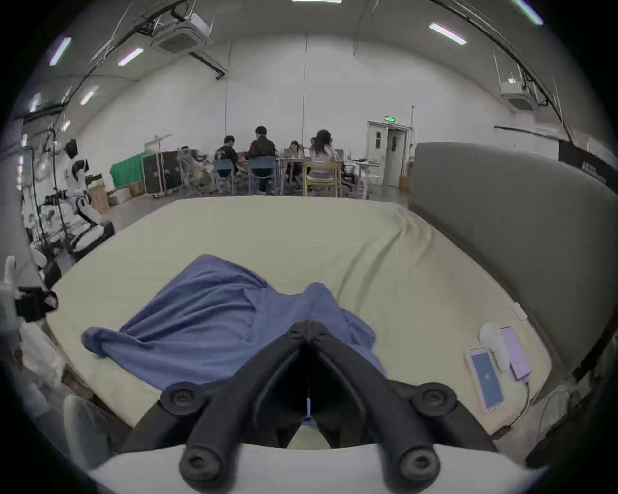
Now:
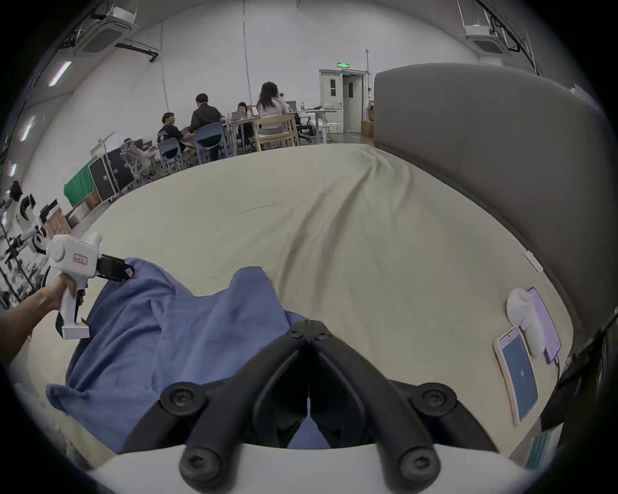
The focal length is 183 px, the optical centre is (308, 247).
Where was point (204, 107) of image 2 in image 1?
[262, 139]
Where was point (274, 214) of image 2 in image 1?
[331, 253]
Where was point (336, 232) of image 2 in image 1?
[372, 272]
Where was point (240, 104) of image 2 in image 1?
[293, 142]
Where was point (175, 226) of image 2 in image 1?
[251, 244]
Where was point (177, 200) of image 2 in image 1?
[247, 223]
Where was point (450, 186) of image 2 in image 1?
[462, 249]
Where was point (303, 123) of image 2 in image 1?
[347, 170]
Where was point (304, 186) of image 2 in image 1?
[351, 236]
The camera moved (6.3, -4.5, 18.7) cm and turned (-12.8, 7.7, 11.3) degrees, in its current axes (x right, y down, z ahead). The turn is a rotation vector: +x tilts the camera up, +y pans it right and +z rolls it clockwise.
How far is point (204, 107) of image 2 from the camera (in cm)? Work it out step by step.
In image 1: (262, 139)
Lens distortion: too large to triangulate
Depth by eye ≈ 188.4 cm
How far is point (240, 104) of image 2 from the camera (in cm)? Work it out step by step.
In image 1: (293, 142)
Lens distortion: too large to triangulate
Depth by eye ≈ 314.9 cm
